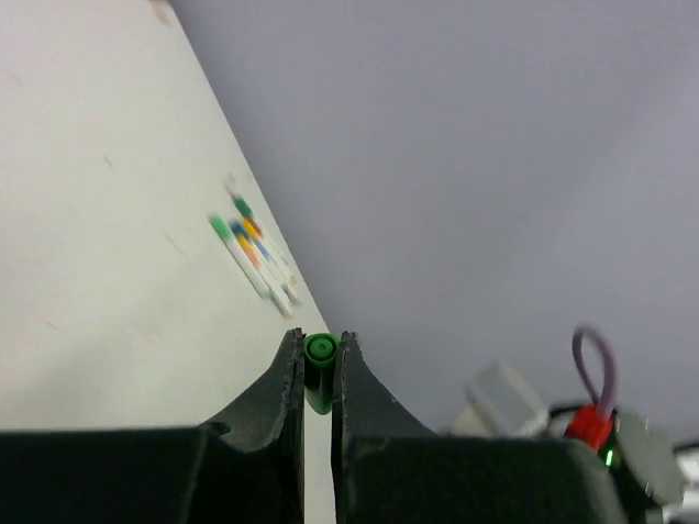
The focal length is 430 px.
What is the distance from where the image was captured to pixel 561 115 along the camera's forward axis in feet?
1.978

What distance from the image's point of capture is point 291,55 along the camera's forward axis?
0.633m

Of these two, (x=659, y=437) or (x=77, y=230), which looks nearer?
(x=659, y=437)

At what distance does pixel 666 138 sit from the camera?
1.919ft

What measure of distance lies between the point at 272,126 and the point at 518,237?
0.425 meters

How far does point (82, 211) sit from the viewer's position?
12.97 inches

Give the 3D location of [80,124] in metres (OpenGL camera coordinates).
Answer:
(-0.224, 0.114, -0.358)

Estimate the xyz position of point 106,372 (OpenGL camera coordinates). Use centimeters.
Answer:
(-17.1, -7.8, -30.0)

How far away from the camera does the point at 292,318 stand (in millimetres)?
613

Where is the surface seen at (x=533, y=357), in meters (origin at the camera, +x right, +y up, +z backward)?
(0.322, -0.167, -0.739)

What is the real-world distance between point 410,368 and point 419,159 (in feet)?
1.239

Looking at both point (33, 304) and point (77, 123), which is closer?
point (33, 304)

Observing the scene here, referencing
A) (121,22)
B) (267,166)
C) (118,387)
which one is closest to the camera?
(118,387)

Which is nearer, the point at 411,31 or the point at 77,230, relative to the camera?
the point at 77,230

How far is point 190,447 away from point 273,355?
0.509 meters

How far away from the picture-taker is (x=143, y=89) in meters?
0.458

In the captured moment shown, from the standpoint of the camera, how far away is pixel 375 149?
66.1cm

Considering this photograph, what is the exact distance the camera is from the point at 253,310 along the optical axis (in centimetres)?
51.8

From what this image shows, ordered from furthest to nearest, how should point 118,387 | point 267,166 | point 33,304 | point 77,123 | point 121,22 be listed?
point 267,166
point 121,22
point 77,123
point 118,387
point 33,304

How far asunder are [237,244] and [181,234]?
3.57 inches

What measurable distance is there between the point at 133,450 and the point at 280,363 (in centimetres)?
7.7

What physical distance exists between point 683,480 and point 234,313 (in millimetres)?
408

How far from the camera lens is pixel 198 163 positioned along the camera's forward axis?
514 millimetres
